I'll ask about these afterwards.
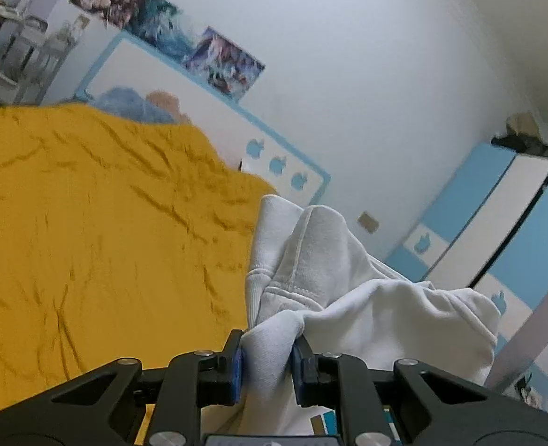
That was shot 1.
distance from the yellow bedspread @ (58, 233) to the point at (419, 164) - 236 cm.
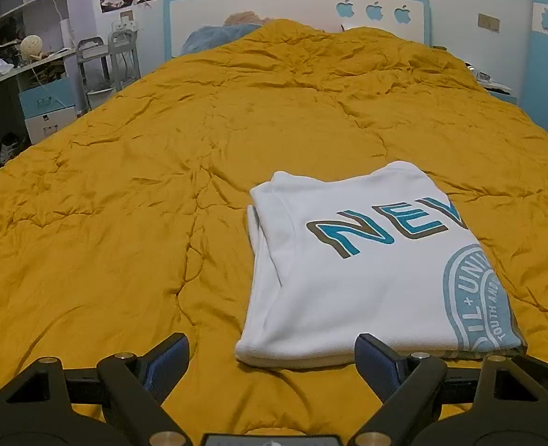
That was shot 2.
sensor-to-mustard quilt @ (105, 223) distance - 44 cm.
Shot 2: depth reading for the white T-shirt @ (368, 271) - 30 cm.
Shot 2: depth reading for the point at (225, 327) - 29 cm.
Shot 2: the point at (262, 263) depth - 35 cm.
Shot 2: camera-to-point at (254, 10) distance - 181 cm.
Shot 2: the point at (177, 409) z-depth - 21 cm.
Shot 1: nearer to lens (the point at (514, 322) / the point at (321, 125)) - The point at (514, 322).
